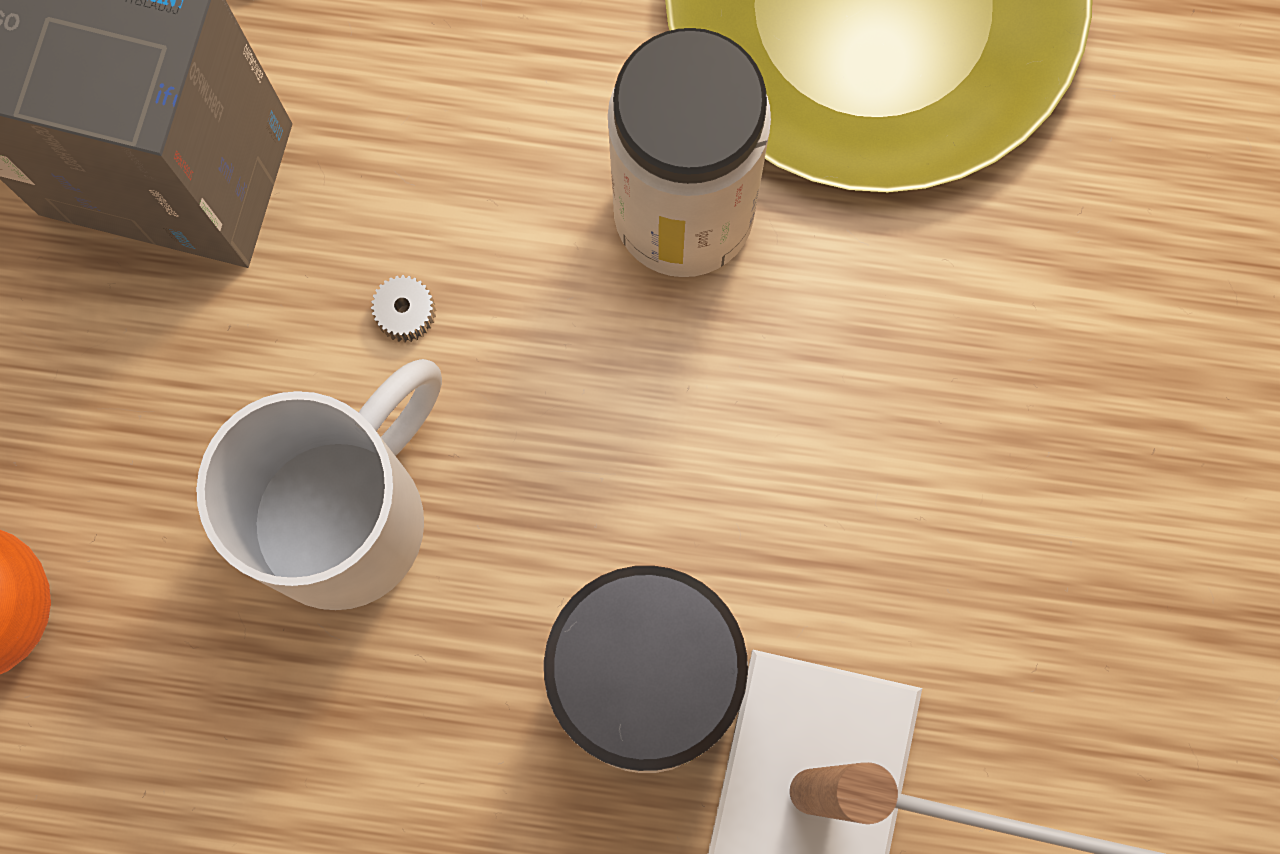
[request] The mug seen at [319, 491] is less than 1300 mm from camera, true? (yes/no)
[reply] Yes.
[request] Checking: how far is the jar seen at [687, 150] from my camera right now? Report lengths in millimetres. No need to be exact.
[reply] 694 mm.
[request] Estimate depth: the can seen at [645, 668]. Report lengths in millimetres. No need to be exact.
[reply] 692 mm.
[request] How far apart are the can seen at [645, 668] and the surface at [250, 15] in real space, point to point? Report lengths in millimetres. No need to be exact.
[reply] 361 mm.
